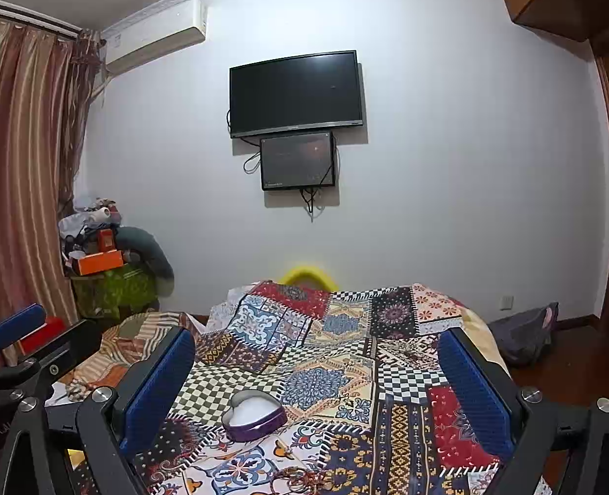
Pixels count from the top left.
(1) Identify the one closer to the camera: the box seen at column 254, row 416 or the grey bag seen at column 526, row 333.
Solution: the box
(2) How far off is the cluttered stand seen at column 112, row 276 from whoever took this picture?
Solution: About 1.49 m.
(3) What's the depth of the spot at column 519, row 353 in this frame?
Solution: The camera is 1.20 m from the spot at column 519, row 353.
(4) I'd like to know how much farther the spot at column 512, row 281 is than the spot at column 435, row 482 from where the camera is.
Solution: Just about 1.24 m.
(5) How far is the cluttered stand seen at column 112, row 276 located from the box seen at column 254, row 416?
Solution: My estimate is 1.48 m.
(6) Depth to the spot at column 121, row 71, please.
Solution: Its depth is about 1.72 m.
(7) Along the optical axis, what's the offset from the spot at column 356, row 394 to the spot at column 535, row 103?
Solution: Around 0.81 m deeper.
